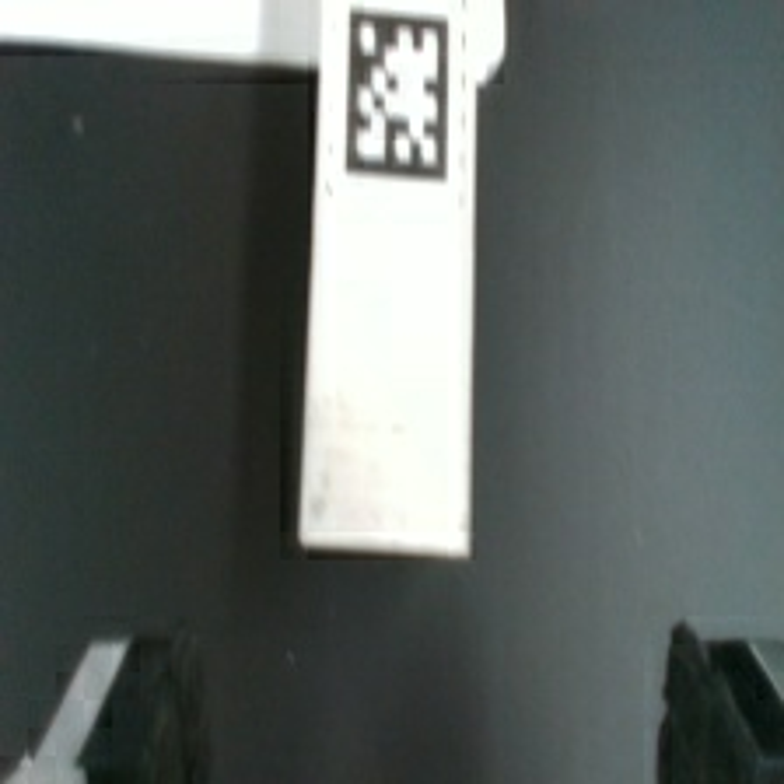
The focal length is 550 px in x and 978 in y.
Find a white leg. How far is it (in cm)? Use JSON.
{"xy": [393, 316], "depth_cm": 10.2}
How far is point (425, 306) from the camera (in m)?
0.103
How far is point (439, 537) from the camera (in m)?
0.099
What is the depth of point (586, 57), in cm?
14.3
